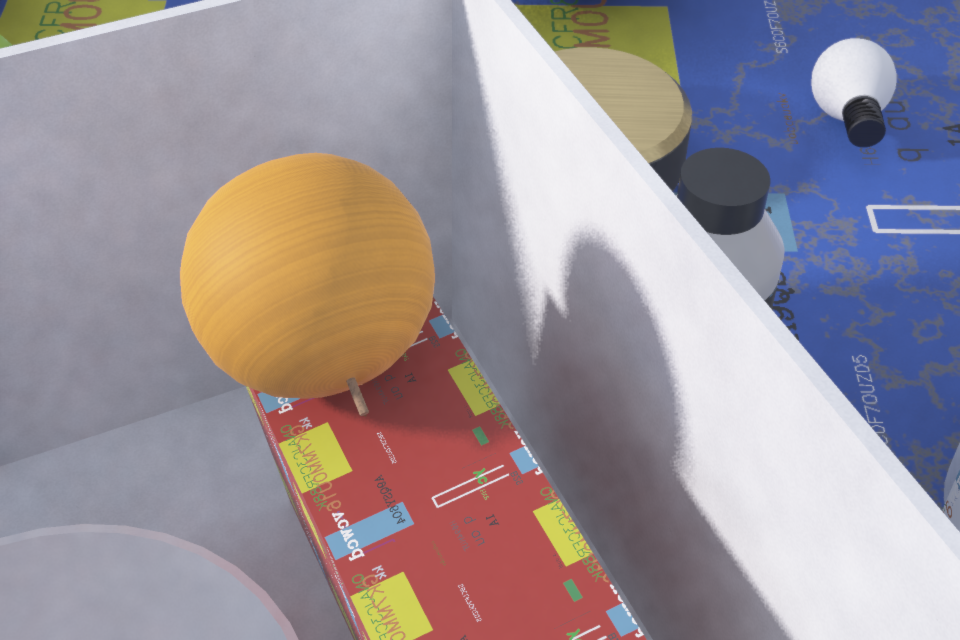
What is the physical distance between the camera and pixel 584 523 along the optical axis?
0.487 m

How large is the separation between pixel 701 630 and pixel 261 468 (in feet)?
0.569

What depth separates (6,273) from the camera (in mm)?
447

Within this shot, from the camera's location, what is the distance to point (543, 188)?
0.428m

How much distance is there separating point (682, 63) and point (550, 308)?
0.271m

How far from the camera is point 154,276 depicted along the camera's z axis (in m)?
0.475

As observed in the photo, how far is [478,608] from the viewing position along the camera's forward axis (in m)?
0.348

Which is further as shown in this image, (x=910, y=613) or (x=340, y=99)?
(x=340, y=99)

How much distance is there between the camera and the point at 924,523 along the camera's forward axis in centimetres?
29.1

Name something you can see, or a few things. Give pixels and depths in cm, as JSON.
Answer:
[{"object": "bulb", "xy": [855, 87], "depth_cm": 62.5}]

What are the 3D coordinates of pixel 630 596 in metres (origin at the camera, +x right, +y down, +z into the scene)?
(0.050, 0.092, 0.467)

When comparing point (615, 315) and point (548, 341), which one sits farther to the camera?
point (548, 341)

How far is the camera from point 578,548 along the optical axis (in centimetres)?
35.6

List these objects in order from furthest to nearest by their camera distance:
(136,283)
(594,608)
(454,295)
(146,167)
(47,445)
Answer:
1. (454,295)
2. (47,445)
3. (136,283)
4. (146,167)
5. (594,608)

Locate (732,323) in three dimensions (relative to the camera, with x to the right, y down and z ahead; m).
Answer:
(0.062, 0.001, 0.342)

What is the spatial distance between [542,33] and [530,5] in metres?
0.025

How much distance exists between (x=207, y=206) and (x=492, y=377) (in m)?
0.191

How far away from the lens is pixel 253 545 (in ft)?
1.584
